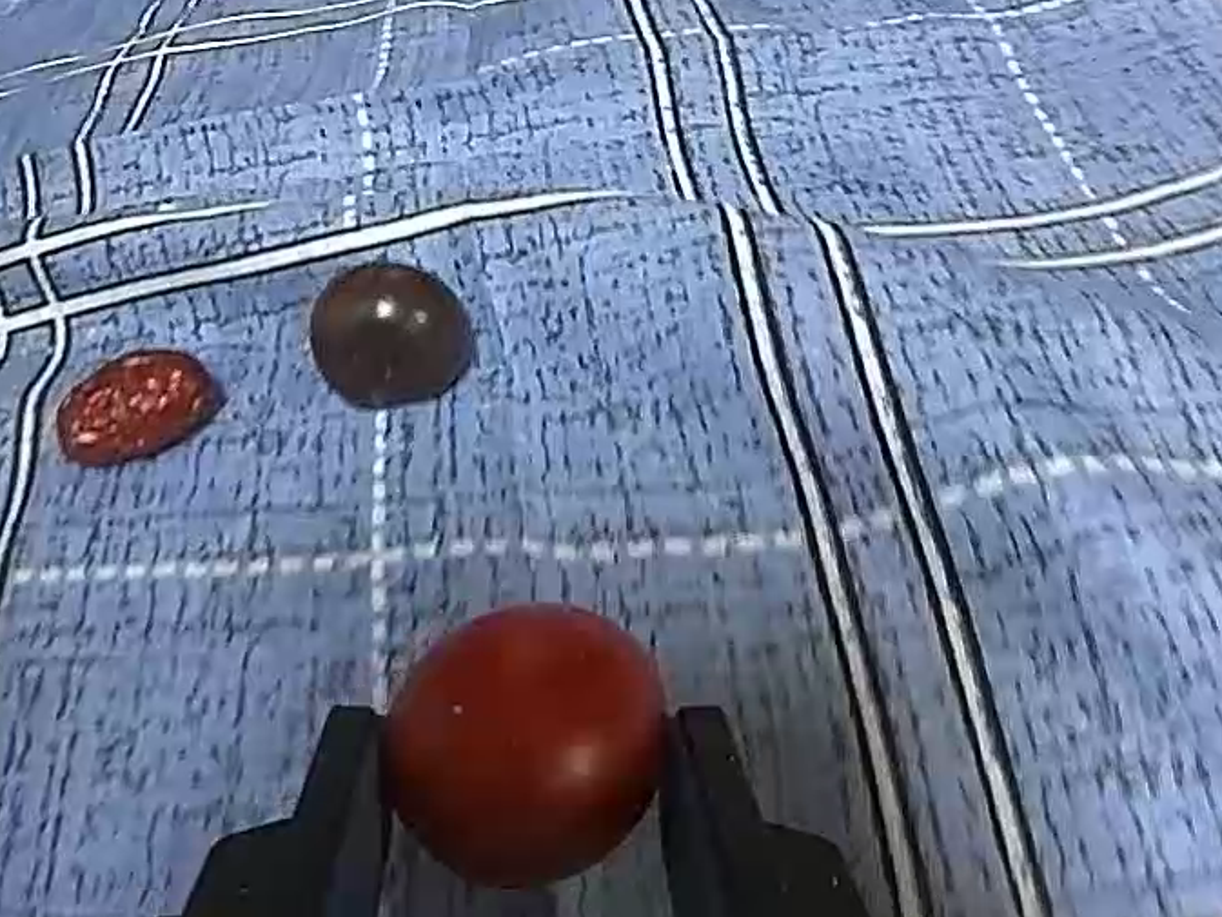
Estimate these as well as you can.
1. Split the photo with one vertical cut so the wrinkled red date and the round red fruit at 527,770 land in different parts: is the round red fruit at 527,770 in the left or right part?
right
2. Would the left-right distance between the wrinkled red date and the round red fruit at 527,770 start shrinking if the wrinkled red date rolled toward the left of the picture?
no
